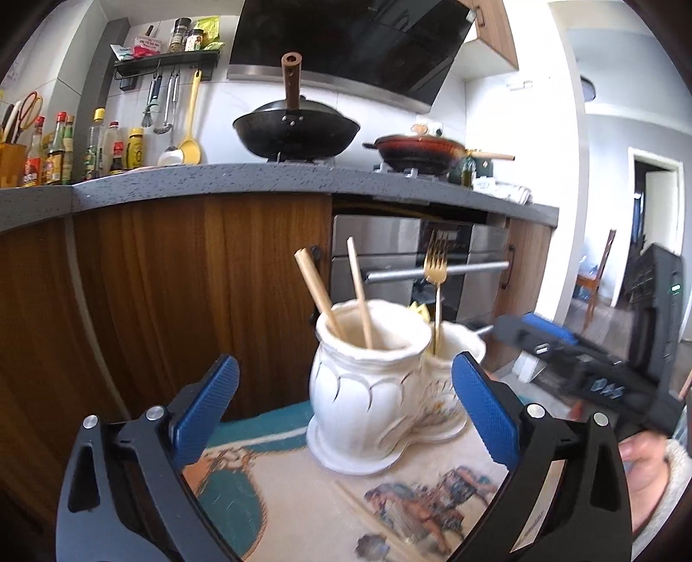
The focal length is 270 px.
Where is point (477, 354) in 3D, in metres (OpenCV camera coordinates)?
(0.127, 0.067, 0.222)

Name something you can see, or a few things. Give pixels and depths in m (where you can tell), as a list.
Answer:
- double-pot utensil holder (367, 389): 0.168 m
- picture-printed table mat (302, 488): 0.191 m
- pale wooden chopsticks (359, 294): 0.227 m
- loose wooden chopstick (371, 518)

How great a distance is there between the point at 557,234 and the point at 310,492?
4.108 feet

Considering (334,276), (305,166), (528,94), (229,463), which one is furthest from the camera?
(528,94)

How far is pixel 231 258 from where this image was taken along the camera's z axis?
40.5 cm

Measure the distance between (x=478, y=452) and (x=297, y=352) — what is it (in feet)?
1.253

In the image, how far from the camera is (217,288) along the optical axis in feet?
1.342

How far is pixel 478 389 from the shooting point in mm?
86

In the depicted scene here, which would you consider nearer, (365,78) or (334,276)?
(334,276)

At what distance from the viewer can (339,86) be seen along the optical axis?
0.845 meters

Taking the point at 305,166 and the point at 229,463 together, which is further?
the point at 305,166

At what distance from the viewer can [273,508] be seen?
165mm

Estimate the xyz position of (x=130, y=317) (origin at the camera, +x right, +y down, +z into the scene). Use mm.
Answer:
(-365, 58, 348)

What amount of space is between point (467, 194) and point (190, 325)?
2.092 ft

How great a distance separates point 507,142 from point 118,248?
59.65 inches

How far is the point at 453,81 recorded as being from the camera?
1.087 m

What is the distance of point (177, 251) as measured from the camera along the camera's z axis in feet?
1.182

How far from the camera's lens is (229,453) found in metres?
0.211
